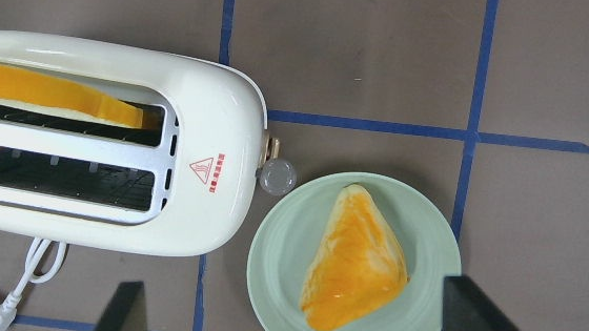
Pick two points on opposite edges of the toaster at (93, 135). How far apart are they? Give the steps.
Actual span: about 12.9 cm
Edges: (75, 243), (110, 43)
Span in pixels = sqrt((110 - 75)^2 + (243 - 43)^2) = 203 px
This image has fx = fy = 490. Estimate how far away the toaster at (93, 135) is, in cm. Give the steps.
Distance = focal length * actual span / span in pixels = 490 * 12.9 / 203 = 31.1 cm
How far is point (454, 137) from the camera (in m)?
0.46
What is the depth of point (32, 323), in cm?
50.0
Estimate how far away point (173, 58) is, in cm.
30.9
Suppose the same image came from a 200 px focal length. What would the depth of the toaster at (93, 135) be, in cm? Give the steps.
Distance = focal length * actual span / span in pixels = 200 * 12.9 / 203 = 12.7 cm
